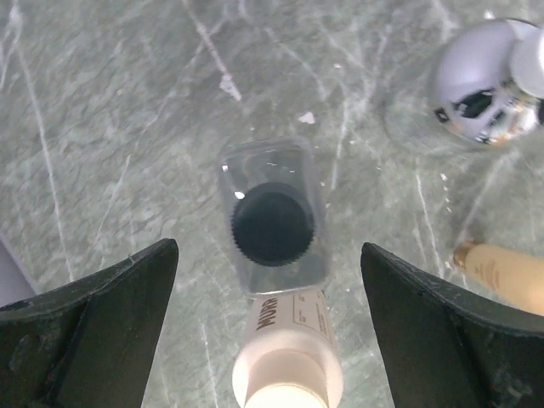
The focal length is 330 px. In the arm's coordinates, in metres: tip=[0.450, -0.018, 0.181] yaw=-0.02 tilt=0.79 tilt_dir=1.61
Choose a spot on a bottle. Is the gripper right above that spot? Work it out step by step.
Bottle: at (287, 365)
Spot straight below the gripper: (273, 248)
Gap right in the image ~ 0.005 m
Gap up in the image ~ -0.073 m
Image right, in the arm's axes = (cos(yaw), sin(yaw)) = (cos(-0.02), sin(-0.02)) = (1.000, -0.020)
Image up, in the arm's axes = (-sin(yaw), cos(yaw)) = (0.020, 1.000)
Move = gap right * image right + gap up * image up = 0.005 * (1.000, -0.020) + (-0.073) * (0.020, 1.000) = (0.004, -0.073) m
Target = tip + move = (0.450, -0.018) + (0.004, -0.073) = (0.454, -0.091) m
Length of the move = sqrt(0.004**2 + (-0.073)**2) = 0.073 m
Lined up (within 0.02 m)? 0.073 >= 0.02, so no
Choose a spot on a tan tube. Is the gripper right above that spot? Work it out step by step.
Tan tube: at (512, 274)
Spot straight below the gripper: (273, 248)
Gap right in the image ~ 0.162 m
Gap up in the image ~ -0.035 m
Image right, in the arm's axes = (cos(yaw), sin(yaw)) = (cos(-0.02), sin(-0.02)) = (1.000, -0.020)
Image up, in the arm's axes = (-sin(yaw), cos(yaw)) = (0.020, 1.000)
Move = gap right * image right + gap up * image up = 0.162 * (1.000, -0.020) + (-0.035) * (0.020, 1.000) = (0.161, -0.038) m
Target = tip + move = (0.450, -0.018) + (0.161, -0.038) = (0.611, -0.056) m
Length of the move = sqrt(0.161**2 + (-0.038)**2) = 0.165 m
Lined up (within 0.02 m)? 0.165 >= 0.02, so no
